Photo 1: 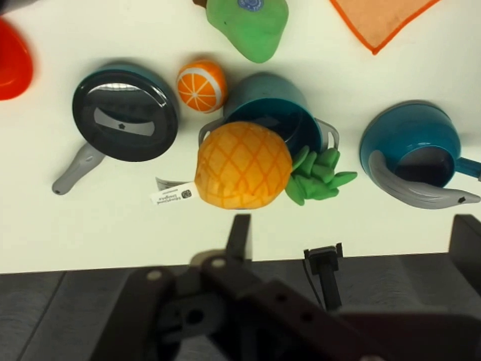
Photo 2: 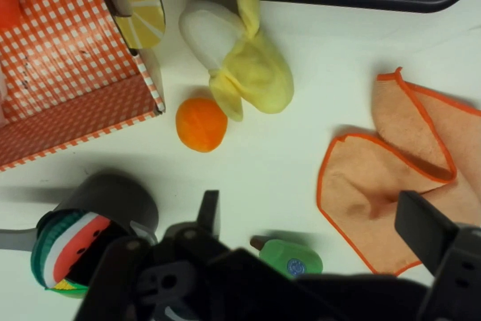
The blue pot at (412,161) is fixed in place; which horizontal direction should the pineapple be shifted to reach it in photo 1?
right
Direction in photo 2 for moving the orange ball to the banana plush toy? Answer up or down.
up
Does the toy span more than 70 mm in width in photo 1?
no
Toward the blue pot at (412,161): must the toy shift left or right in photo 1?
right
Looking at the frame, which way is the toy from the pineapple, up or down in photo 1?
up
